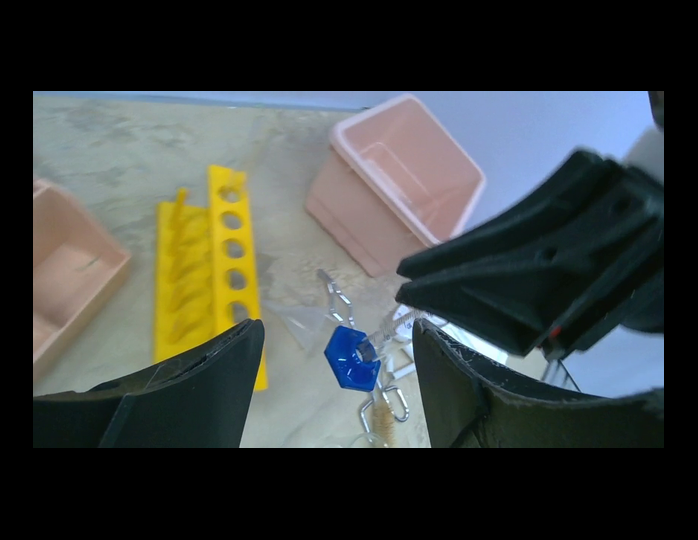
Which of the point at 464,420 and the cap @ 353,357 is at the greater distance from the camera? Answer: cap @ 353,357
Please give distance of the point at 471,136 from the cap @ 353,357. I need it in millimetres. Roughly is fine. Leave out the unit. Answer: 627
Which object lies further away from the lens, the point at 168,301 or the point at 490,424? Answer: point at 168,301
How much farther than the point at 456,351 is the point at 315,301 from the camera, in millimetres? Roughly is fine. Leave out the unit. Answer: 333
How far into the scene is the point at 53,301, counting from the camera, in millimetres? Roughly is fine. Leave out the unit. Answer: 277
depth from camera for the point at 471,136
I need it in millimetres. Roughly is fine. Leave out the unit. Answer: 690
